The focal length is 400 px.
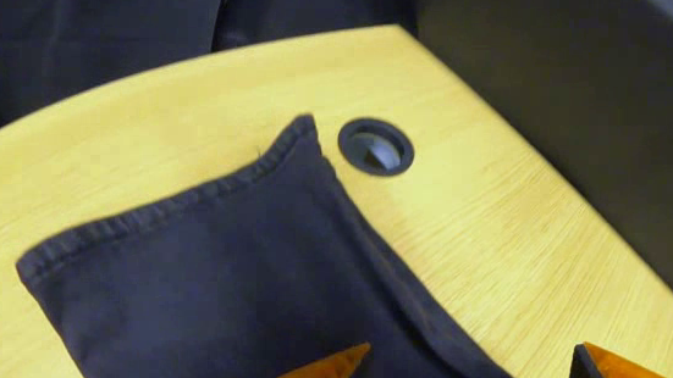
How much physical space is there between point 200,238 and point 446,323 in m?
0.134

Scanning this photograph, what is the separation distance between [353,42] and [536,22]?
0.177 meters

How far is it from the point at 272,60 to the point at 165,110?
0.106 m

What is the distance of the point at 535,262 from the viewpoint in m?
0.234

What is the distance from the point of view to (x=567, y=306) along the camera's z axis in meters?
0.215

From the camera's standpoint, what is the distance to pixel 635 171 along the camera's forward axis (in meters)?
0.231

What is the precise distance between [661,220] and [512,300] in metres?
0.158

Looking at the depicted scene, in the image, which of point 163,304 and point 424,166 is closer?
point 163,304

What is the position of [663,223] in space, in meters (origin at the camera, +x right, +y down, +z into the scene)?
(0.254, 0.031, 0.227)

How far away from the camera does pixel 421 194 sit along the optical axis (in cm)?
25.2

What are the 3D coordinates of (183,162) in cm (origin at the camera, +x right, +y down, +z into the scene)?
(-9.4, -1.7, 22.2)

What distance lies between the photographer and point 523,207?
0.876 feet

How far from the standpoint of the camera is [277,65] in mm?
304

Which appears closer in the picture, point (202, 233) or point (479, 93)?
point (202, 233)

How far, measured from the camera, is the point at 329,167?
0.758 feet

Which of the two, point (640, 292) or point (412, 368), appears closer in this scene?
point (412, 368)

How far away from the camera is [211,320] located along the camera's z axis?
0.531 ft

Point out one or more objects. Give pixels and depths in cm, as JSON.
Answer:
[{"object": "table", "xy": [540, 243], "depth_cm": 24.7}]
